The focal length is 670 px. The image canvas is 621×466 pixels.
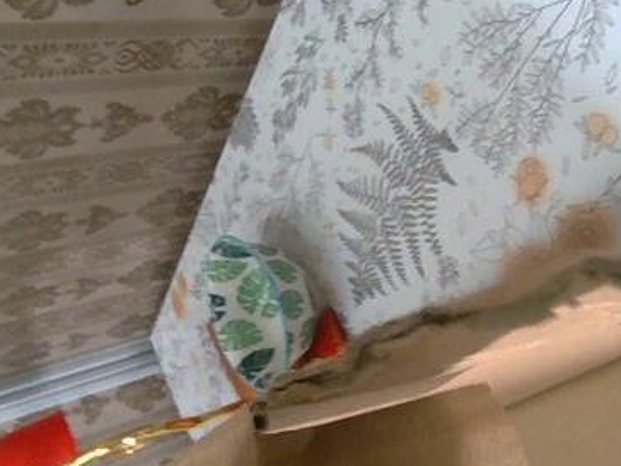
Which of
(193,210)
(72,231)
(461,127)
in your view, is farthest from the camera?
(193,210)

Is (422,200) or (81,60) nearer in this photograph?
(422,200)

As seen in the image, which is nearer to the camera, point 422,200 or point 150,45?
point 422,200

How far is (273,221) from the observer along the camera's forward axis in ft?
1.81

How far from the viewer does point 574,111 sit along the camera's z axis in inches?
11.72

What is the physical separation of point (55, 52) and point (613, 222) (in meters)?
0.36

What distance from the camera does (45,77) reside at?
468 millimetres

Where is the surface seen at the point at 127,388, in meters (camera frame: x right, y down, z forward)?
(-0.260, 0.221, 0.946)

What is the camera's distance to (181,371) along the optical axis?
0.84 m

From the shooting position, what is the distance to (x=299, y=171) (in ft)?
1.65

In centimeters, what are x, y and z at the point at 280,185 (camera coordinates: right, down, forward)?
(-2.3, -3.8, 53.2)

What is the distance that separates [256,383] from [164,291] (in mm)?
363

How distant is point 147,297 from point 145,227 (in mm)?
176

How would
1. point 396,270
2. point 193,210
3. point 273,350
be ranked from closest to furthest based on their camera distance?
point 396,270, point 273,350, point 193,210

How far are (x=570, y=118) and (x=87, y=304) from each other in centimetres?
64.0

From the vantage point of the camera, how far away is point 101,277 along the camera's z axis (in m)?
0.75

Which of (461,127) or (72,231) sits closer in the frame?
(461,127)

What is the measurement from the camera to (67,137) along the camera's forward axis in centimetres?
53.0

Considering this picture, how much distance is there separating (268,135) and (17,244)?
0.894 feet

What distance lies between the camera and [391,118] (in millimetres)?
404

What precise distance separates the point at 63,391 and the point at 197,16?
2.017 feet

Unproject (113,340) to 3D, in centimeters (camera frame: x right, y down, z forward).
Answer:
(-27.1, 14.8, 92.0)

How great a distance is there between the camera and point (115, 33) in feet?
1.51
